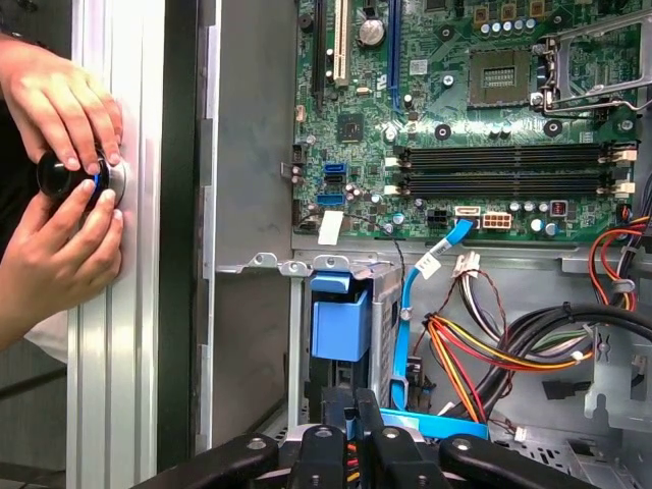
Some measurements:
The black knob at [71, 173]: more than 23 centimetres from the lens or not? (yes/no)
yes

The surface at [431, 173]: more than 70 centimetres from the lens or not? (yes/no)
no

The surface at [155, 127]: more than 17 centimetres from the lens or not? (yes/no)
yes

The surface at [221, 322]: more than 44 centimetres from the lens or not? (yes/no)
no

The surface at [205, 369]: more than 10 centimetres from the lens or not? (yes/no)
yes

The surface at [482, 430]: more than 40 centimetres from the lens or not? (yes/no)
no

